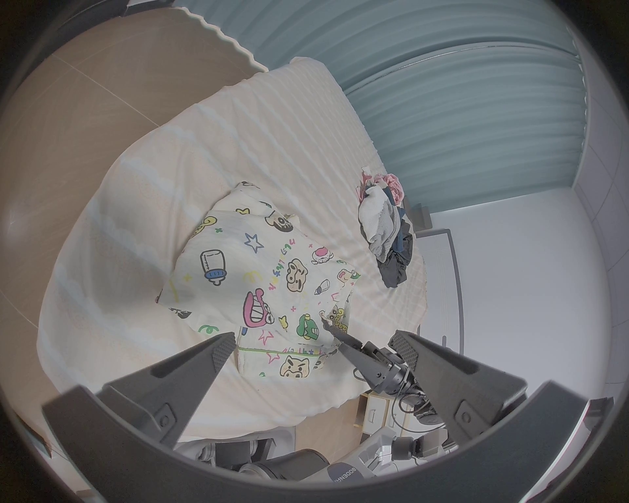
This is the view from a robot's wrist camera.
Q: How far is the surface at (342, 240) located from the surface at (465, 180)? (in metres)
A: 1.926 meters
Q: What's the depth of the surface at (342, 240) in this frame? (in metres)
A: 0.454 meters
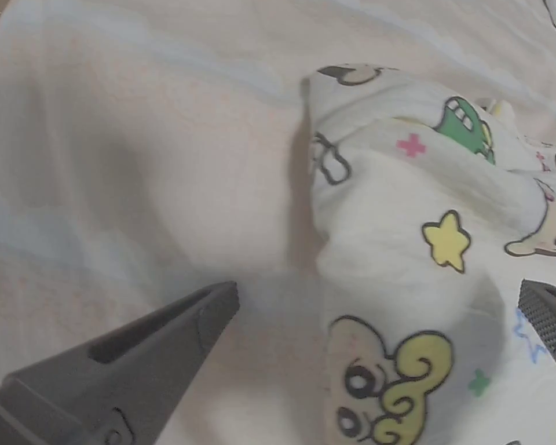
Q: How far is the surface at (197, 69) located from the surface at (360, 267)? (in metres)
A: 0.091 meters
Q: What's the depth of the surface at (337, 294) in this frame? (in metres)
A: 0.081 meters
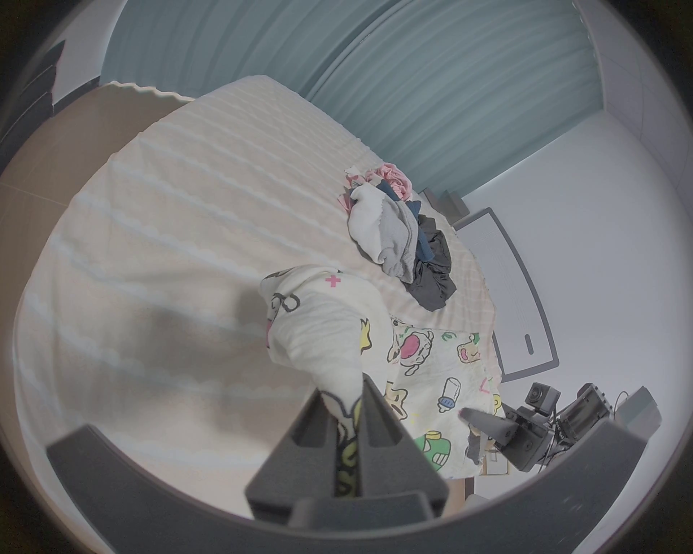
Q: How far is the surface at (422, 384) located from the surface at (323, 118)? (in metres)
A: 1.079 meters
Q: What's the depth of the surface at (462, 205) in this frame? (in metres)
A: 1.669 meters
